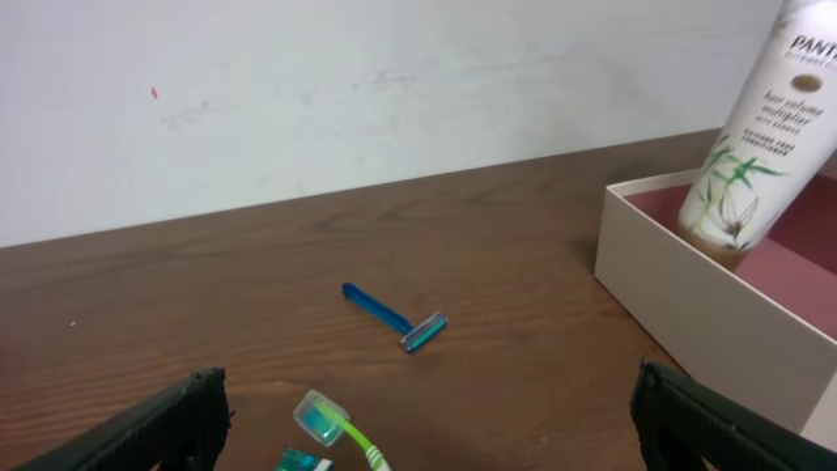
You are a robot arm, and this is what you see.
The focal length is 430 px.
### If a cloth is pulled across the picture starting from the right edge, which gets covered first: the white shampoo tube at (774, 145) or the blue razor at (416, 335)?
The white shampoo tube.

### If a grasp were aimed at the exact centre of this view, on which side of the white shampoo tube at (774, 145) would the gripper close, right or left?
Left.

